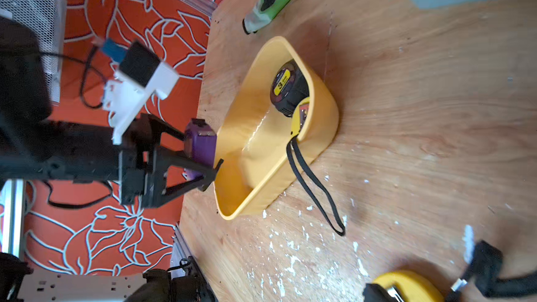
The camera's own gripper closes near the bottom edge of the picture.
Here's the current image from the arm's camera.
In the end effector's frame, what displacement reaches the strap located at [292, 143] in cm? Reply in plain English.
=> 2.8 cm right, 2.1 cm up and 15.0 cm forward.
